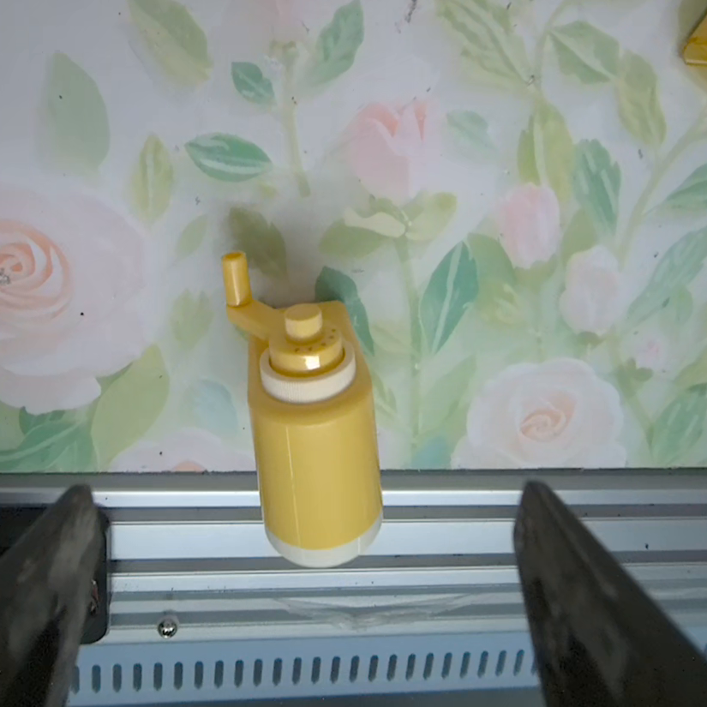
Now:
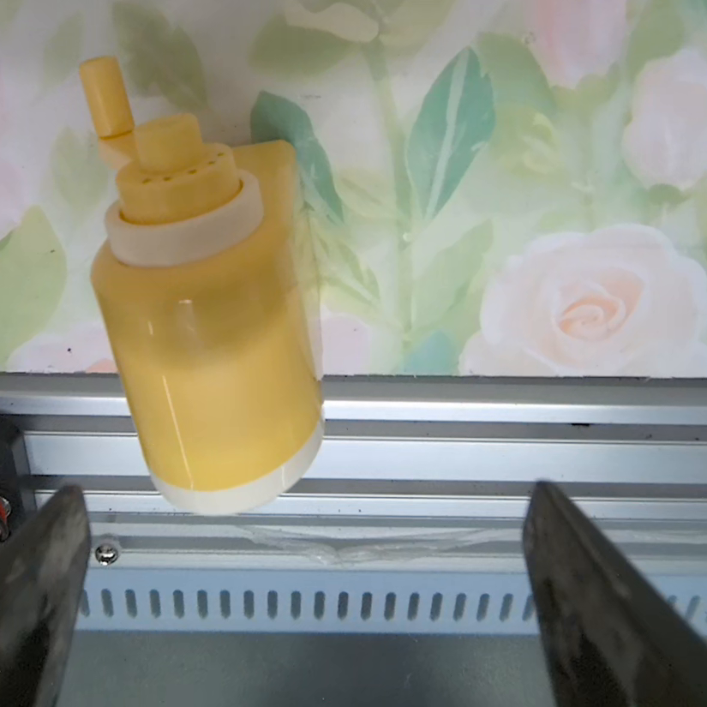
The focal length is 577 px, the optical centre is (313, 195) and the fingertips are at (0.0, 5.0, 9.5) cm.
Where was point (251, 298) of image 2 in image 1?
[352, 423]
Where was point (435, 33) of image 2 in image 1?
[441, 233]
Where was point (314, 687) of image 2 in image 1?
out of view
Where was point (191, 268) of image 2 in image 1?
[320, 404]
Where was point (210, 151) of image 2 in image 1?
[326, 328]
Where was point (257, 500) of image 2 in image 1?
[339, 560]
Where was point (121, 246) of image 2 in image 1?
[274, 388]
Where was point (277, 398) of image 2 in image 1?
[360, 489]
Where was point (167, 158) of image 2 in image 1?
[306, 332]
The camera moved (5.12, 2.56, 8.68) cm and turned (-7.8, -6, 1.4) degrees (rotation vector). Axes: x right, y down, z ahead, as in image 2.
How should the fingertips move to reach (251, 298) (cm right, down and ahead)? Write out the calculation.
Match in image 1: (352, 423)
Lens distortion: small
Corrected for the turn = (352, 423) rotated by (7.8, 6, -1.4) degrees = (415, 337)
Disparity in x = 415 - 251 = 164 px
Pixels from centre = 415 - 313 = 102 px
Depth = (focal length * move right - pixels from centre * move ahead) / disparity = (577 * 5.12 - 102 * 8.68) / 164 = (2954.24 - 885.36) / 164 = 2068.88 / 164 = 12.6 cm
Right of the camera: about -1.4 cm
Down from the camera: about 2.1 cm
From the fingertips = (right, down, depth) - fingertips = (-1.4, 2.1, 12.6) - (0.0, 5.0, 9.5) = (-1.4, -2.9, 3.1) cm
Between the fingers? no
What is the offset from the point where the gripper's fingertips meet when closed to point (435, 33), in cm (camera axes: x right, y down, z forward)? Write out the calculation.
Match in image 1: (441, 233)
Lens distortion: small, but non-square pixels can throw off triangulation
Depth by eye: about 18.2 cm
Right of the camera: about 3.8 cm
Down from the camera: about -4.8 cm
From the fingertips = (right, down, depth) - fingertips = (3.8, -4.8, 18.2) - (0.0, 5.0, 9.5) = (3.8, -9.8, 8.7) cm
Between the fingers? no
